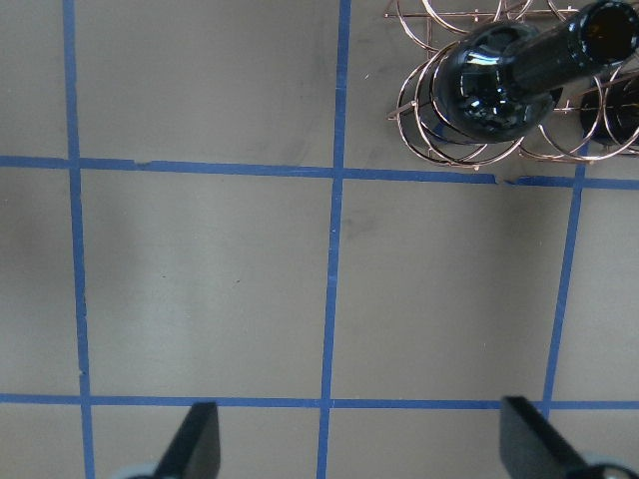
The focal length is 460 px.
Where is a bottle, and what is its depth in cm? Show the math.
Position in the image: (493, 87)
Endpoints: (495, 23), (555, 104)
Apparent size = √((555 - 495)² + (104 - 23)²) = 101 px
Real size ≈ 5.9 cm
Depth = focal length · real size / apparent size = 460 · 5.9 / 101 = 26.9 cm
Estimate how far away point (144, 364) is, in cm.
46.7
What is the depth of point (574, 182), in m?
0.453
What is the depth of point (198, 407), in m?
0.139
